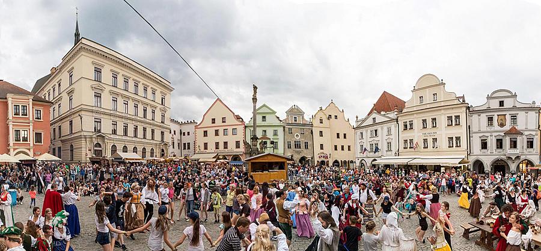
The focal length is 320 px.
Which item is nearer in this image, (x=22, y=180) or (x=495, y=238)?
(x=495, y=238)

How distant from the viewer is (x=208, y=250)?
9.43 meters

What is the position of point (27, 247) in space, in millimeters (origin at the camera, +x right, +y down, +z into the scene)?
(-3902, 1963, 5164)

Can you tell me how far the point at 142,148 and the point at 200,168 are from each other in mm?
18831

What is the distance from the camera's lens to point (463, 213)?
15.6 metres

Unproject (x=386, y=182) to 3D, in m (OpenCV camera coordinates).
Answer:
(8.24, 4.05, 22.75)

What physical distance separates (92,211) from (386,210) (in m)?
12.9

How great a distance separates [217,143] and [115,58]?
2105 cm

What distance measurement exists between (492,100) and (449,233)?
3738cm

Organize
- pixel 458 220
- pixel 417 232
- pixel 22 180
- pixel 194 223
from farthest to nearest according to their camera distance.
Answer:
pixel 22 180 > pixel 458 220 > pixel 417 232 > pixel 194 223

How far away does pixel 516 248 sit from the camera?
6.49 metres

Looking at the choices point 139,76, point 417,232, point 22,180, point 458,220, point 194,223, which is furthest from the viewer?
point 139,76

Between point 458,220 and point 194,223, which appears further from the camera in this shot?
point 458,220

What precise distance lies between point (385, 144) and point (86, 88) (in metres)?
41.3

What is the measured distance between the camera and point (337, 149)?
190ft

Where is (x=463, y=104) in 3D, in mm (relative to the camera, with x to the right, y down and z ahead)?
(23273, -2542, 38781)

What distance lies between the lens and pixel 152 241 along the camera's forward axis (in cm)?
618

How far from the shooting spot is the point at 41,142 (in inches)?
1576

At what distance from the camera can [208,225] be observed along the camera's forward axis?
12.6 m

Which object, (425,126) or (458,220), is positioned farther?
(425,126)

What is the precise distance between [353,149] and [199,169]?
34.9m

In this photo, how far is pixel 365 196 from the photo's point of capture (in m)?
12.1

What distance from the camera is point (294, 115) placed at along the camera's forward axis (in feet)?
186
